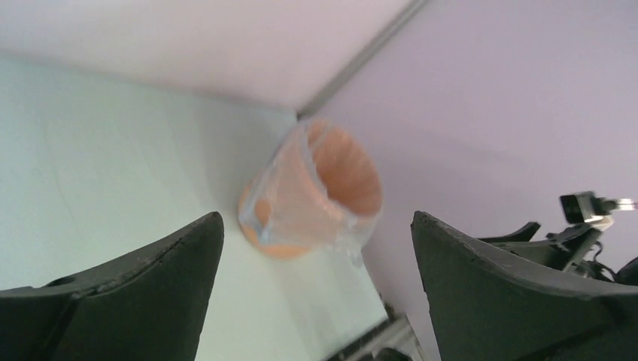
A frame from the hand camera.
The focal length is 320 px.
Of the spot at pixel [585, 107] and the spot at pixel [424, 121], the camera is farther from the spot at pixel [424, 121].
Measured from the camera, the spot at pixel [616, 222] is 65.0 cm away.
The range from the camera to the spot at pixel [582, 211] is 38.0 cm.
